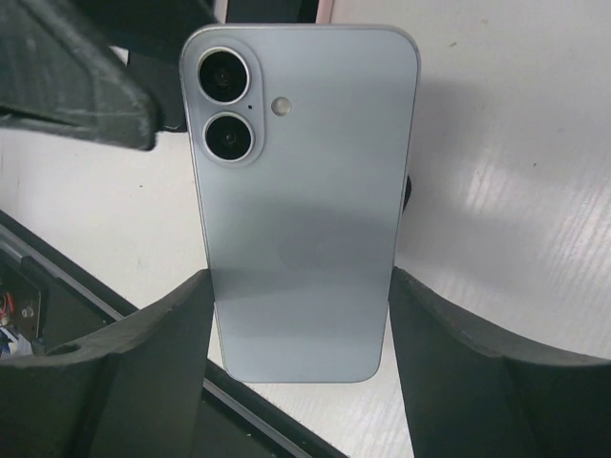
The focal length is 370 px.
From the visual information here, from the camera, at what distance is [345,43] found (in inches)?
4.13

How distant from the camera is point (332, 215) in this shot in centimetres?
12.8

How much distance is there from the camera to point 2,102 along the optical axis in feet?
0.279

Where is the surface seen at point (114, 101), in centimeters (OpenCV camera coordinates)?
(-4.4, -3.0, 8.4)

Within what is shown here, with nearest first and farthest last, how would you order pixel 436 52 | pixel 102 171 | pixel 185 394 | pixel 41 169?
1. pixel 185 394
2. pixel 436 52
3. pixel 102 171
4. pixel 41 169

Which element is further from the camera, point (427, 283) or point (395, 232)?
point (427, 283)

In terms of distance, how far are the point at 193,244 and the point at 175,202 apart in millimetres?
38

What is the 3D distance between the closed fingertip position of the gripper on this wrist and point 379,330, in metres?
0.039

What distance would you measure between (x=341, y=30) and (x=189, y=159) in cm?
21.1

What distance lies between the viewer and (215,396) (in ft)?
1.010

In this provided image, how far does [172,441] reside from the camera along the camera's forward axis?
9.8 centimetres

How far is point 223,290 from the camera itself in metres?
0.146

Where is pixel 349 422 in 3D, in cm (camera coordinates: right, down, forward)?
(2.9, 12.5, 24.5)

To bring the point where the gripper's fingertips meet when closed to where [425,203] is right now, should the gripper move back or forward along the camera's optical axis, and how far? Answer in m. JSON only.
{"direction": "forward", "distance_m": 0.056}

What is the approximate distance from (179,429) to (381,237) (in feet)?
0.287

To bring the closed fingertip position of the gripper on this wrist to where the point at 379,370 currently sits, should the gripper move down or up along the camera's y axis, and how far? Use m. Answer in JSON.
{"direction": "down", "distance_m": 0.067}

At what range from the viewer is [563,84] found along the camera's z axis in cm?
16.9

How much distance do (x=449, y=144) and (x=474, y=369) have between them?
0.490 ft

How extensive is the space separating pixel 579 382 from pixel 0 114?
123mm

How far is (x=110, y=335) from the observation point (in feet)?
0.277

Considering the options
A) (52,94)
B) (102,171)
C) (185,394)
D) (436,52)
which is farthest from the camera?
(102,171)

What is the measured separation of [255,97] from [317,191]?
0.115 ft

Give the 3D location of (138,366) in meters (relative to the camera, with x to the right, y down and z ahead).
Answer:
(-0.036, 0.028, 0.079)

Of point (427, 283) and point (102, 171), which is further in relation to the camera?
point (102, 171)

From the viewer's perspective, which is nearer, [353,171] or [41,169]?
[353,171]

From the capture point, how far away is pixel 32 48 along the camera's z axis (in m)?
0.078

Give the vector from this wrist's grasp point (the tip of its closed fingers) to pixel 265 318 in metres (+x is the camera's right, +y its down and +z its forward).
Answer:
(-0.015, 0.017, 0.003)
